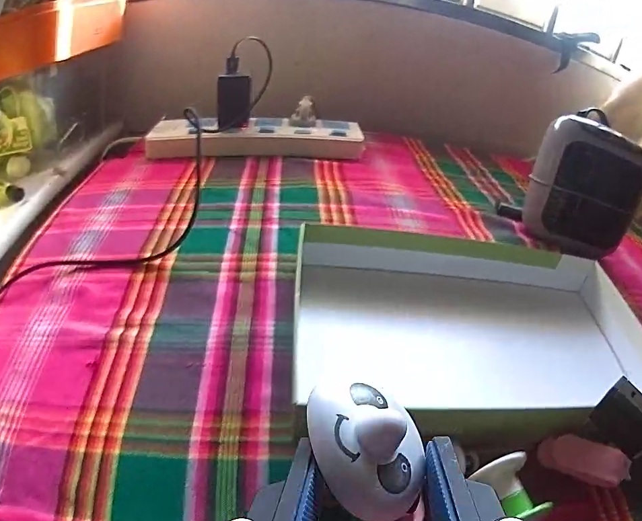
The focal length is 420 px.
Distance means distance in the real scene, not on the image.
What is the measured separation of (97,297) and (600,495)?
1.113 ft

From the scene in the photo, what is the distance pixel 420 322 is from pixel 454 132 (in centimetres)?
45.5

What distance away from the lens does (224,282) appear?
0.28 m

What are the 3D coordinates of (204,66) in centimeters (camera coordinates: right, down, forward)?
(-17.9, -29.6, 56.0)

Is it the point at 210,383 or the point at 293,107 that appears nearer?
the point at 210,383

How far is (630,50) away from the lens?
1.655ft

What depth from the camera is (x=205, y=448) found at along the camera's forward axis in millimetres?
179

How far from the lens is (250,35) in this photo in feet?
1.78

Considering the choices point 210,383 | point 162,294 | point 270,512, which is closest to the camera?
point 270,512

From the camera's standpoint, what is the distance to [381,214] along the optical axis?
1.226 ft

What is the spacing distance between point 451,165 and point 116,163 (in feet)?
1.36

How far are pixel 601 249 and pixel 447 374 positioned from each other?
26.1cm

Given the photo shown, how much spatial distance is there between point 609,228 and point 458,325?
22.4 centimetres

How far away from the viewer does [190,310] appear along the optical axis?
25.4 centimetres

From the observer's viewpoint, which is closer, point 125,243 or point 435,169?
point 125,243

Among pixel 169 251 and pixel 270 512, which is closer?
pixel 270 512

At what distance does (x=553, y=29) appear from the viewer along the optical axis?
0.52m

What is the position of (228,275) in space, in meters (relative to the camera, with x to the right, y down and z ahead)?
(-0.064, 0.009, 0.285)

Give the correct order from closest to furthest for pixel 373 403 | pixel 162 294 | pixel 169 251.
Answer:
1. pixel 373 403
2. pixel 162 294
3. pixel 169 251

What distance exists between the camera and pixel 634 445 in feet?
0.40

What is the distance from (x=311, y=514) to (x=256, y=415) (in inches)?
4.60

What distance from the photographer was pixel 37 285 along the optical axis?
26.3cm

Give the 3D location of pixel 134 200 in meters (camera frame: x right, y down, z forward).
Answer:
(-0.178, -0.063, 0.368)
